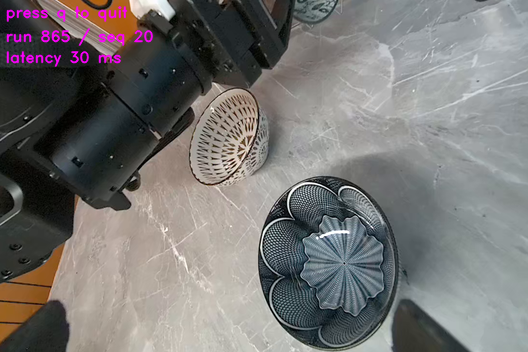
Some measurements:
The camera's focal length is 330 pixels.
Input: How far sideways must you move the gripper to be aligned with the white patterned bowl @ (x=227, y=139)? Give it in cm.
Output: 0.6 to the left
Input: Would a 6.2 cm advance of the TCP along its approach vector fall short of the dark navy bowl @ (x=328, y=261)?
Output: Yes.
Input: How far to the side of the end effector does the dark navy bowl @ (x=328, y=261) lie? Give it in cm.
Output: 8.5 to the right
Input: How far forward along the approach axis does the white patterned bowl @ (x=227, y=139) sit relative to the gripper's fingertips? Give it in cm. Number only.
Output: 32.4
